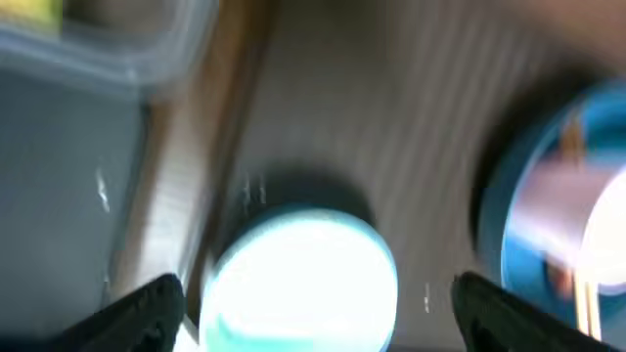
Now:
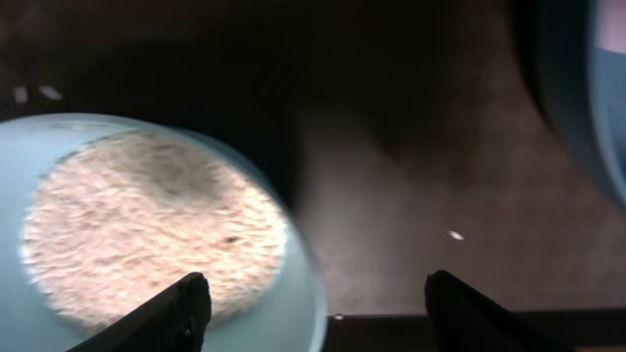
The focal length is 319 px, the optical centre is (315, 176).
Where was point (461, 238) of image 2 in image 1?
[427, 309]
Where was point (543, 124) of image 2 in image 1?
[471, 257]
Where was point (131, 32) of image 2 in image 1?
[312, 180]
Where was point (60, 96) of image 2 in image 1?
[264, 202]
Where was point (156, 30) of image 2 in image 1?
[324, 182]
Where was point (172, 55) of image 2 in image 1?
[326, 194]
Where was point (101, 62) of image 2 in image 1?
[292, 190]
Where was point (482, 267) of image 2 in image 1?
[434, 327]
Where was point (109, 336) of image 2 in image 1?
on the gripper
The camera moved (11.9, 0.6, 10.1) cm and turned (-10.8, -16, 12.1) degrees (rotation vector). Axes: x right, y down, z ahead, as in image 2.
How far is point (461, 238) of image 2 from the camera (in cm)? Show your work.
Same point in image 1: (427, 309)
Lens distortion: small
Corrected for the turn = (427, 309) rotated by (10.8, 16, -12.1) degrees = (554, 220)
Shift in x = 554 - 461 = 93 px
Pixels from centre = 554 - 315 = 239 px
Depth = (focal length × move right - pixels from centre × move ahead) / shift = (319 × 11.9 - 239 × 10.1) / 93 = (3796.1 - 2413.9) / 93 = 1382.2 / 93 = 14.9 cm
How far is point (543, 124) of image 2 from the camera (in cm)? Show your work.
Same point in image 1: (471, 257)
Lens distortion: small
Corrected for the turn = (471, 257) rotated by (10.8, 16, -12.1) degrees = (607, 154)
Shift in x = 607 - 543 = 64 px
Pixels from centre = 607 - 315 = 292 px
Depth = (focal length × move right - pixels from centre × move ahead) / shift = (319 × 11.9 - 292 × 10.1) / 64 = (3796.1 - 2949.2) / 64 = 846.9 / 64 = 13.2 cm
